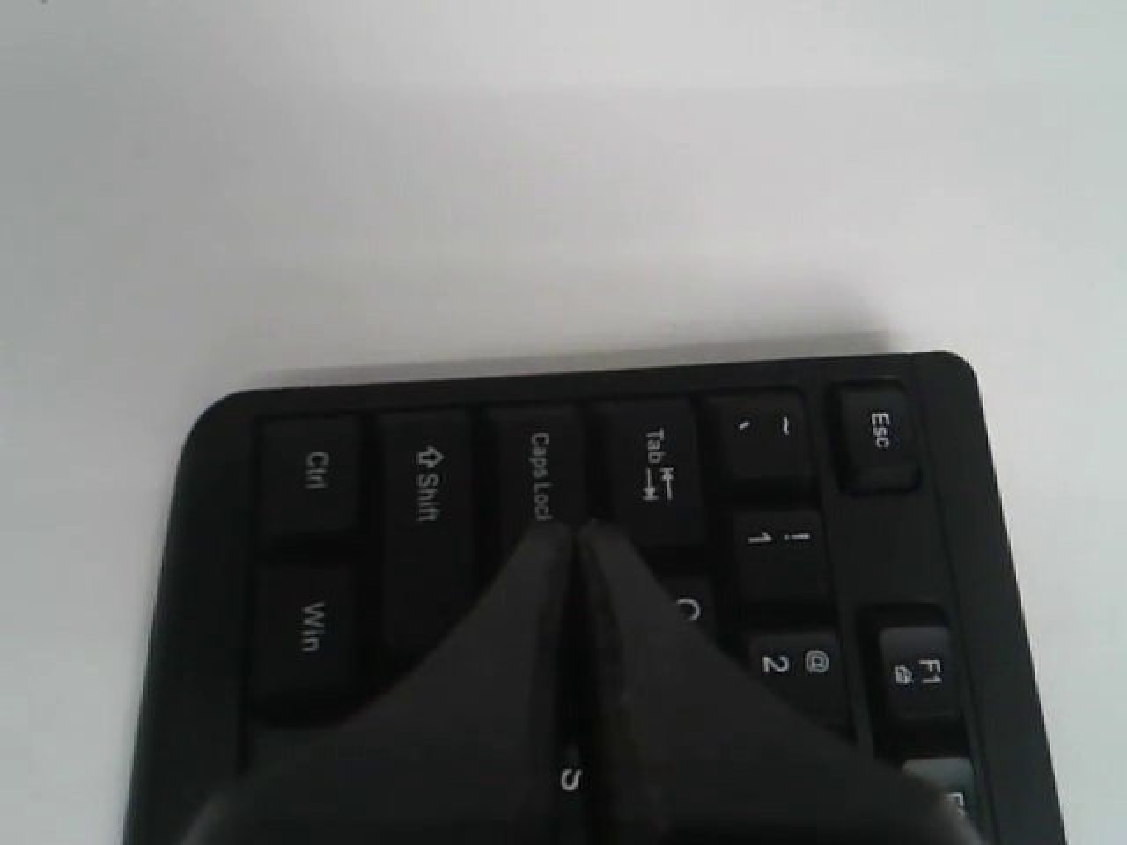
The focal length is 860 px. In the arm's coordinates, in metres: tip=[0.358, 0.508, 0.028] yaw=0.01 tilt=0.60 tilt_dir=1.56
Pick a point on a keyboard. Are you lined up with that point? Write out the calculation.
Keyboard: at (812, 506)
Spot straight below the gripper: (563, 624)
Error right in the image ≈ 0.039 m
Error up in the image ≈ 0.020 m
Image right, in the arm's axes = (cos(yaw), sin(yaw)) = (cos(0.01), sin(0.01)) = (1.000, 0.010)
Image up, in the arm's axes = (-sin(yaw), cos(yaw)) = (-0.010, 1.000)
Move = error right × image right + error up × image up = 0.039 × (1.000, 0.010) + 0.020 × (-0.010, 1.000) = (0.039, 0.020) m
New position = tip + move = (0.358, 0.508) + (0.039, 0.020) = (0.397, 0.528) m
Length of the move = √(0.039² + 0.020²) = 0.044 m
Lined up (within 0.02 m)? 0.044 ≥ 0.02, so no
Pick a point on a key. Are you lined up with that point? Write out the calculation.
Key: at (428, 458)
Spot straight below the gripper: (563, 624)
Error right in the image ≈ -0.024 m
Error up in the image ≈ 0.026 m
Image right, in the arm's axes = (cos(yaw), sin(yaw)) = (cos(0.01), sin(0.01)) = (1.000, 0.010)
Image up, in the arm's axes = (-sin(yaw), cos(yaw)) = (-0.010, 1.000)
Move = error right × image right + error up × image up = -0.024 × (1.000, 0.010) + 0.026 × (-0.010, 1.000) = (-0.024, 0.026) m
New position = tip + move = (0.358, 0.508) + (-0.024, 0.026) = (0.334, 0.534) m
Length of the move = √((-0.024)² + 0.026²) = 0.035 m
Lined up (within 0.02 m)? 0.035 ≥ 0.02, so no
